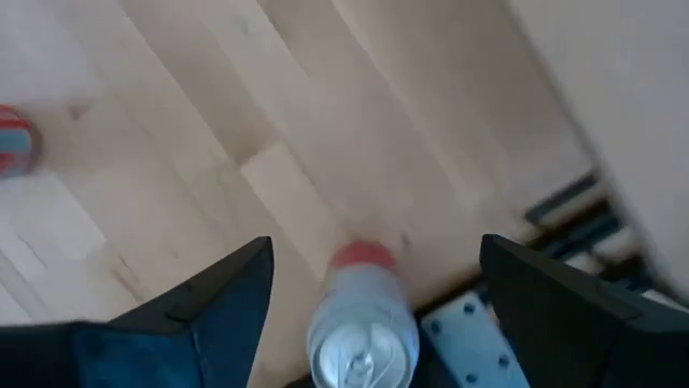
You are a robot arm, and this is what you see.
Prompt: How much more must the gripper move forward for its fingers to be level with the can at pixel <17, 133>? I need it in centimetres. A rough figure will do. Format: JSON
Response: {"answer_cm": 18}

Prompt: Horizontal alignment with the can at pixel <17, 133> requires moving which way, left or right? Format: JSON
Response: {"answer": "left"}

